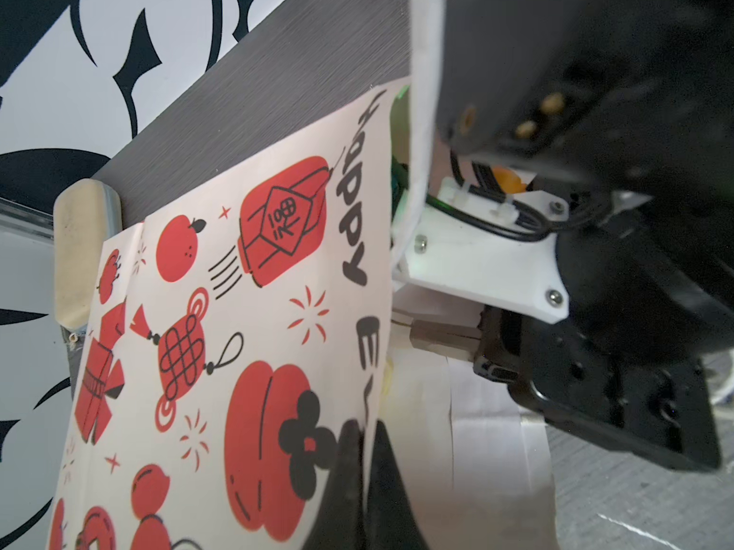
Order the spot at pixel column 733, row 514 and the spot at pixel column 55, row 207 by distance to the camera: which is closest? spot at pixel column 733, row 514
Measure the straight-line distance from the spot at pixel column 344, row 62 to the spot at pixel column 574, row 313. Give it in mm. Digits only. 348
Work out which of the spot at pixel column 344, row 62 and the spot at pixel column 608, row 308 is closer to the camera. spot at pixel column 608, row 308
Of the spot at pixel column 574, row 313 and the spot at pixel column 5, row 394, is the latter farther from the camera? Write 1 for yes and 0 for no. 1
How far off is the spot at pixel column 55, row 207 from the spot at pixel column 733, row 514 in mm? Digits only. 652
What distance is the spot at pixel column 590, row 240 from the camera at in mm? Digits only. 102
